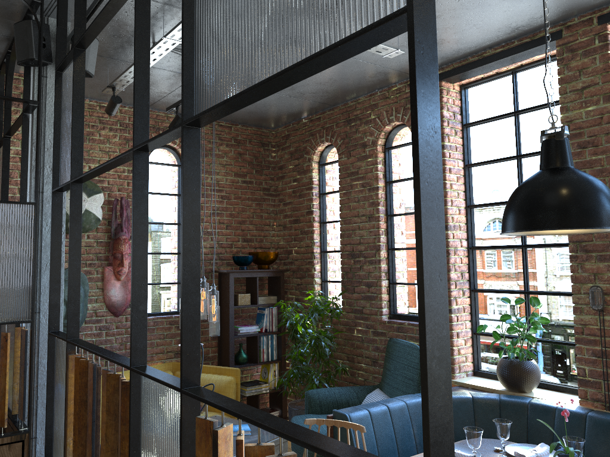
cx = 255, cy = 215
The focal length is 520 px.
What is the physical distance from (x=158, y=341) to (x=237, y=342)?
929 mm

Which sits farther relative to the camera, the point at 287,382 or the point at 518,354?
the point at 287,382

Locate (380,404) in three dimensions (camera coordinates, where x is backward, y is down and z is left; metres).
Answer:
(-3.36, 1.22, -0.80)

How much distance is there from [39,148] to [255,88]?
2.31m

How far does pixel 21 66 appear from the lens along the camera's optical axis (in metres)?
4.20

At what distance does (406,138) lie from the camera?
15.5 feet

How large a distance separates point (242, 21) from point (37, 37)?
96.4 inches

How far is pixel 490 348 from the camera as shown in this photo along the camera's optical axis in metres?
4.13

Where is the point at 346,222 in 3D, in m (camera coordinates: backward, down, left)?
(-5.12, 0.07, -0.90)

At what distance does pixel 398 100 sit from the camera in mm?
4663

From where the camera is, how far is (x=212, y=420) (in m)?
1.19

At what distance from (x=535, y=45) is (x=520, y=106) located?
0.52 metres

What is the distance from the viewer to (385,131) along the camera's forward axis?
15.8 feet

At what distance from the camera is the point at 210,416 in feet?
13.9

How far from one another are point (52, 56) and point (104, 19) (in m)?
1.54

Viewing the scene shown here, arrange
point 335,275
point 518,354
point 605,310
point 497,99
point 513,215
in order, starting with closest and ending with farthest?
point 513,215
point 605,310
point 518,354
point 497,99
point 335,275

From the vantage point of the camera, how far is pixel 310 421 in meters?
2.47

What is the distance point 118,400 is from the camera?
1711 mm

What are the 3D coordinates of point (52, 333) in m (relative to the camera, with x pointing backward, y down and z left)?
(-2.37, 0.54, 0.92)

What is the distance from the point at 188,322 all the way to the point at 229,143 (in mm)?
4677

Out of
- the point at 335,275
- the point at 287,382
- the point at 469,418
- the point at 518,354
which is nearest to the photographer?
the point at 469,418

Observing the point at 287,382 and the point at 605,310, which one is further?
the point at 287,382

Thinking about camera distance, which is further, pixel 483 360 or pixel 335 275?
pixel 335 275
